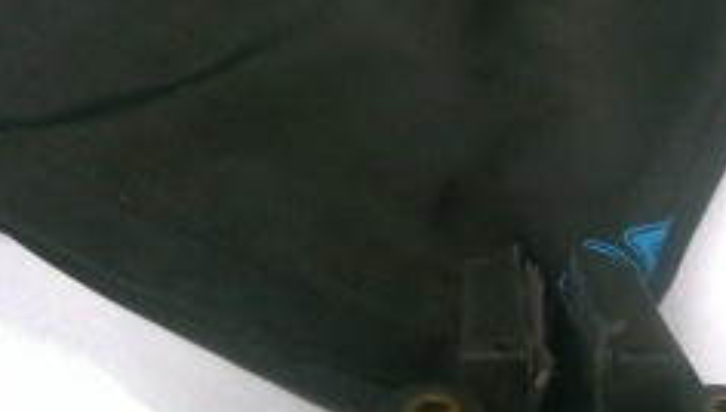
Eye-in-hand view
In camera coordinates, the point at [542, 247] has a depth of 0.13 m.
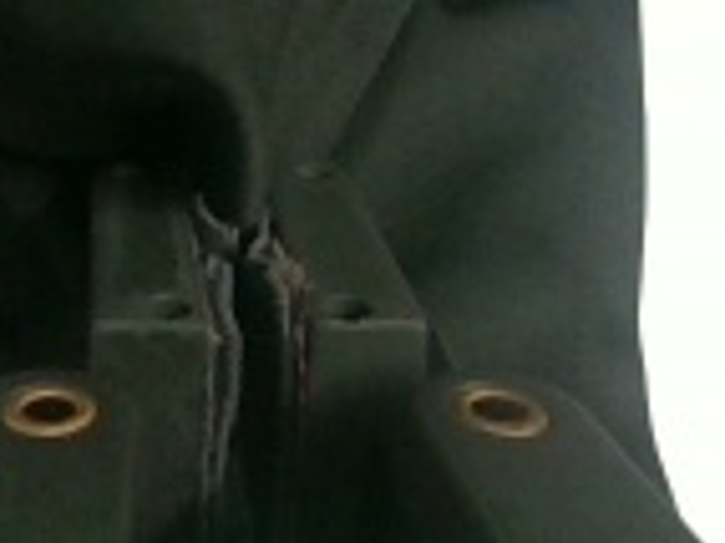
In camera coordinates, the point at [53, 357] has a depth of 0.09 m.
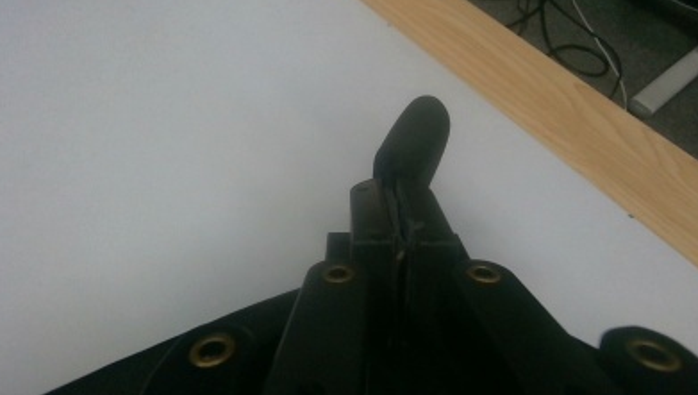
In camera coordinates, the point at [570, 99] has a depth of 0.29 m.
